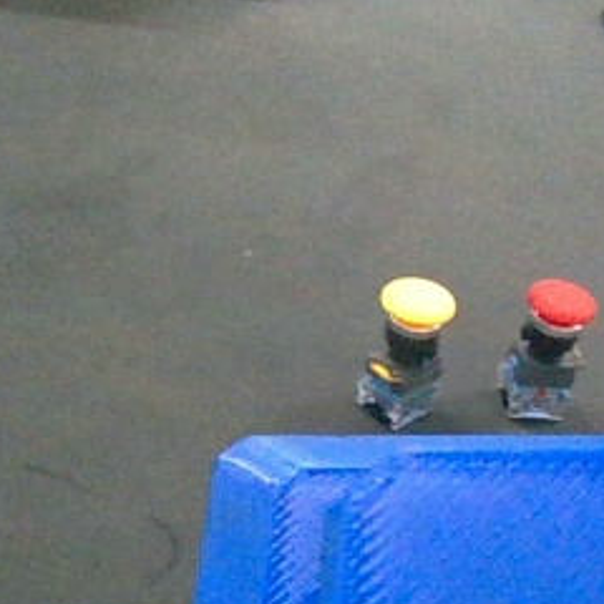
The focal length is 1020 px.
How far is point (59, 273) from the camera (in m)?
0.64
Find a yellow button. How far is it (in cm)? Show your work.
Position in the image: (419, 305)
Edge pixels: (383, 305), (454, 305)
Size in the image = 454 - 383 = 71 px
Actual size: about 3.7 cm
Distance = focal length * actual size / size in the image = 1020 * 3.7 / 71 = 53.2 cm
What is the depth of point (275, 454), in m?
0.08
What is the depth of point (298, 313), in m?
0.64
